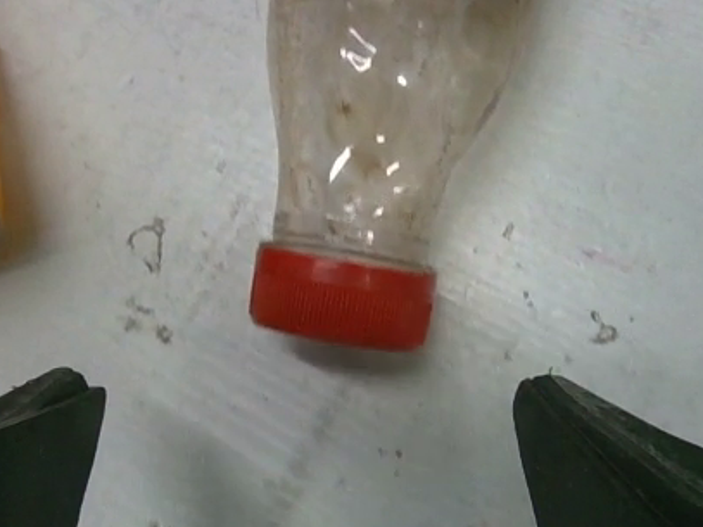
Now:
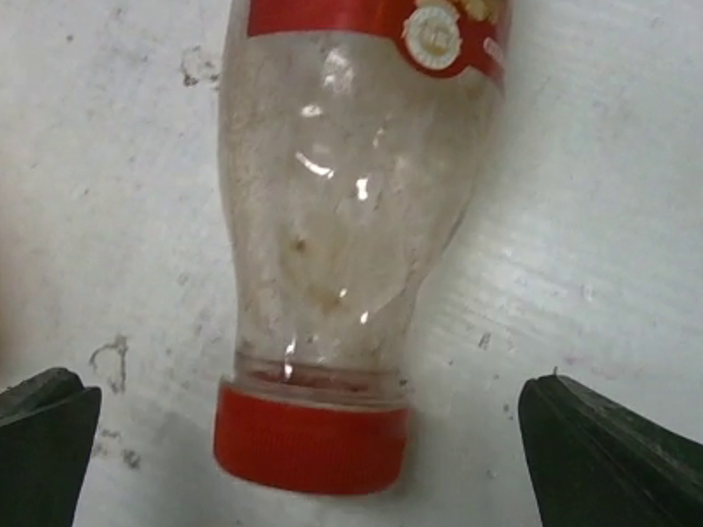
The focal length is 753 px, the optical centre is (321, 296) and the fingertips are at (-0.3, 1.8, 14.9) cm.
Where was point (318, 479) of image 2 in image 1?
[349, 330]
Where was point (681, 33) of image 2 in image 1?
out of view
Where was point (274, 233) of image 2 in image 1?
[320, 98]
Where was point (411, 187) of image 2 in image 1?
[452, 58]
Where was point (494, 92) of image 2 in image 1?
out of view
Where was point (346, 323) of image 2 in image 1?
[383, 188]
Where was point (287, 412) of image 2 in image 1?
[324, 265]
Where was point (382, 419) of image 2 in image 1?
[413, 279]
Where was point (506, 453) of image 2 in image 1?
[523, 340]
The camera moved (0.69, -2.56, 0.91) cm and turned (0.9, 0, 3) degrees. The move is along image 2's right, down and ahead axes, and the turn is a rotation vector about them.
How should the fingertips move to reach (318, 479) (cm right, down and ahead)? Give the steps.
Match in image 1: (349, 330)
Lens distortion: small
Corrected for the turn = (349, 330) rotated by (-0.9, 0, -3) degrees = (351, 340)
Shift in y = 340 − 479 = -139 px
Pixels from centre = 340 − 296 = 44 px
Depth = (focal length × move down − pixels from centre × move ahead) ÷ shift = (753 × (-2.56) − 44 × 0.91) ÷ (-139) = (-1927.68 − 40.04) ÷ (-139) = -1967.72 ÷ (-139) = 14.2 cm
Right of the camera = (x − centre x) × depth ÷ focal length = (318 − 321) × 14.2 ÷ 753 = -0.1 cm
Down from the camera = (y − centre y) × depth ÷ focal length = (479 − 296) × 14.2 ÷ 753 = 3.5 cm
From the fingertips = (right, down, depth) − fingertips = (-0.1, 3.5, 14.2) − (-0.3, 1.8, 14.9) = (0.2, 1.7, -0.7) cm
Would closing now pinch that exact spot? yes
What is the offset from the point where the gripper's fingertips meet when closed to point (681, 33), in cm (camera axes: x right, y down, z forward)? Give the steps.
Match in image 1: out of view, so can't triangulate
Depth ≈ 17.4 cm
Right of the camera = (x − centre x) × depth ÷ focal length = (681 − 321) × 17.4 ÷ 753 = 8.3 cm
Down from the camera = (y − centre y) × depth ÷ focal length = (33 − 296) × 17.4 ÷ 753 = -6.1 cm
From the fingertips = (right, down, depth) − fingertips = (8.3, -6.1, 17.4) − (-0.3, 1.8, 14.9) = (8.6, -7.9, 2.5) cm
Would closing now pinch that exact spot? no
